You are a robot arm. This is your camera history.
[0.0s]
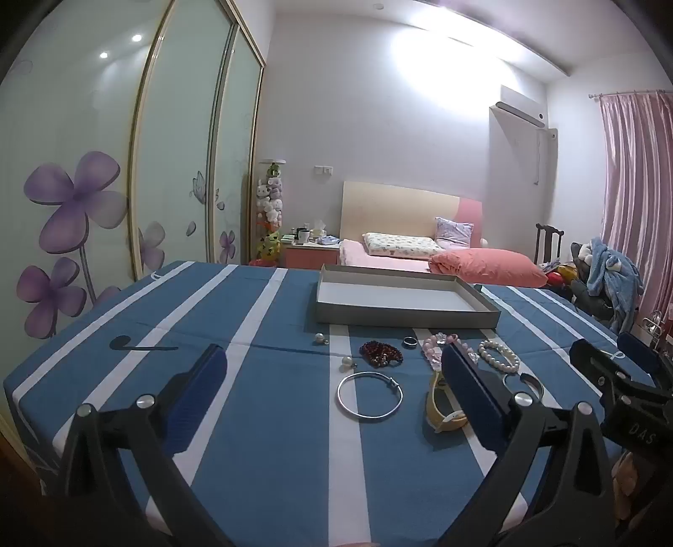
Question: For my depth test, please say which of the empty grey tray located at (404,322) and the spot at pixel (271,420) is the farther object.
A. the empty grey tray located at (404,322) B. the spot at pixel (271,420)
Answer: A.

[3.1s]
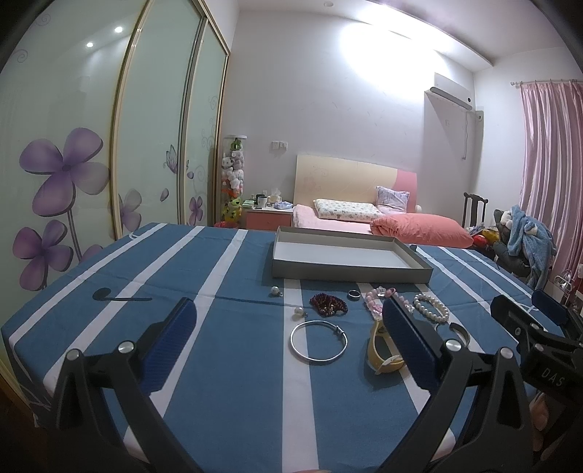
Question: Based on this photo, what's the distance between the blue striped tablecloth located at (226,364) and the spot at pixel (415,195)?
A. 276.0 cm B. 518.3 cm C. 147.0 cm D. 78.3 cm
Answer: A.

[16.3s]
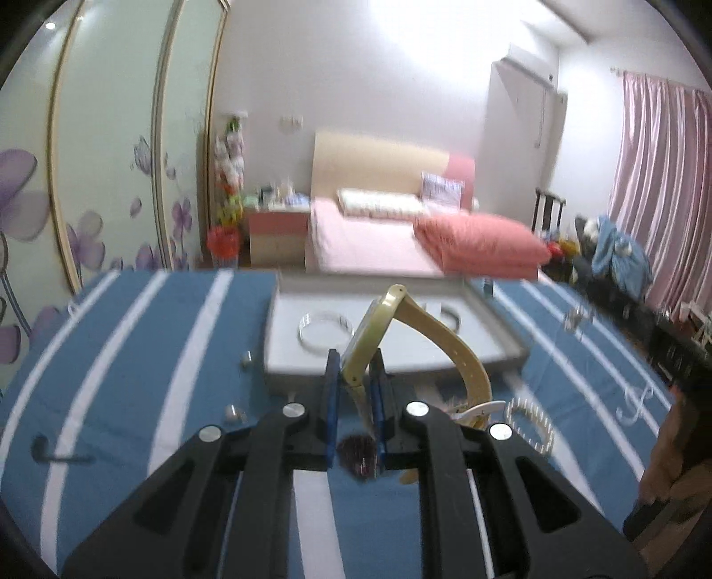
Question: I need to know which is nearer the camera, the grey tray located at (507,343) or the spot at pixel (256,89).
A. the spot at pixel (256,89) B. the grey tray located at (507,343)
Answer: B.

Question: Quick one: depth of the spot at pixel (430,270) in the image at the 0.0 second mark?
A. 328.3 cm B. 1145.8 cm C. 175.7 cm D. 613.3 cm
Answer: C.

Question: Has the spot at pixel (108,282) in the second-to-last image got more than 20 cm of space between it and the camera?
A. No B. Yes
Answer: B.

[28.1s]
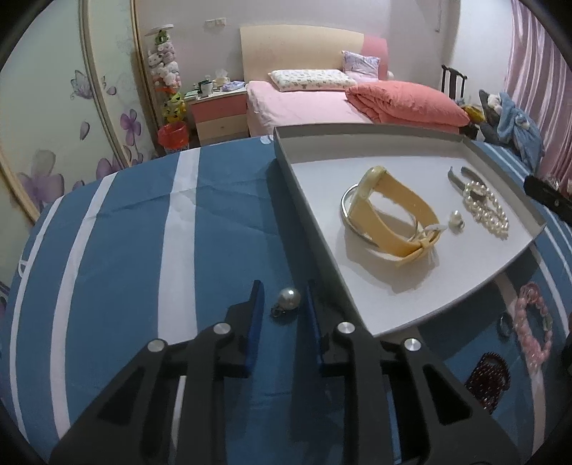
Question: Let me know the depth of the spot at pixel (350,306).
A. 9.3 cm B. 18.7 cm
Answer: A.

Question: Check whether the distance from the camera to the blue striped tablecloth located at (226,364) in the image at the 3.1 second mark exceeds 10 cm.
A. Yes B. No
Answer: A.

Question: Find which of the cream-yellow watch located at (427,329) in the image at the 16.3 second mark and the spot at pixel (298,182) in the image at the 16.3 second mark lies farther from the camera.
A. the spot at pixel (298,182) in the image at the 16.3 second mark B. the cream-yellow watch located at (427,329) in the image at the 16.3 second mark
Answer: A.

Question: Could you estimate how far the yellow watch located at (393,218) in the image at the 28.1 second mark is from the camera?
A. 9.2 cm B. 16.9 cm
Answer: B.

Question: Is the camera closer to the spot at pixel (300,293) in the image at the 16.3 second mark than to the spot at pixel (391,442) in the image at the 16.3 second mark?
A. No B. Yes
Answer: A.

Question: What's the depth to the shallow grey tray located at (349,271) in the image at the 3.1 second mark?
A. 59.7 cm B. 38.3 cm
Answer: B.

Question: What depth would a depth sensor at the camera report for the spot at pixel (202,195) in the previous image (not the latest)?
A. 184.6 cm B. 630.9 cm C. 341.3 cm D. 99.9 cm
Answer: A.

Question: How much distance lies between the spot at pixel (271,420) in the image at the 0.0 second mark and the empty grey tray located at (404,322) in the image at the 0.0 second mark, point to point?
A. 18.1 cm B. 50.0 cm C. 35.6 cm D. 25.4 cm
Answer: D.

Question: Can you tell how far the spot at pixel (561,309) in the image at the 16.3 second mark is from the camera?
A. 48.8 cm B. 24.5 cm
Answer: A.

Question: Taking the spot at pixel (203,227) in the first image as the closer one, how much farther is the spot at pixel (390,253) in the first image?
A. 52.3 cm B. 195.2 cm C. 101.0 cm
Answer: A.

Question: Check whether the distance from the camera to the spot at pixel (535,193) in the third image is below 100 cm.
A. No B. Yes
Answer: A.

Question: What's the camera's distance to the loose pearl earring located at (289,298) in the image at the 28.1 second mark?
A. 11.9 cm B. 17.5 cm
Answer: A.

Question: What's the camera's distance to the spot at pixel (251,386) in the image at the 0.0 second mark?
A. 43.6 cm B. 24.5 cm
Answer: B.

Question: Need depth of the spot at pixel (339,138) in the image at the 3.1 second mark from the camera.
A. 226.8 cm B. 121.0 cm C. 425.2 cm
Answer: A.

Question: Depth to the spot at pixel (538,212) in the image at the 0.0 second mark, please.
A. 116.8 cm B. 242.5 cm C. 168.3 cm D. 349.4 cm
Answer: B.

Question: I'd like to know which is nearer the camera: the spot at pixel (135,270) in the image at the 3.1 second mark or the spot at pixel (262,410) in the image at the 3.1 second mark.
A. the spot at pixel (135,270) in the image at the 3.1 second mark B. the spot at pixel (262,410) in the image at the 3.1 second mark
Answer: B.

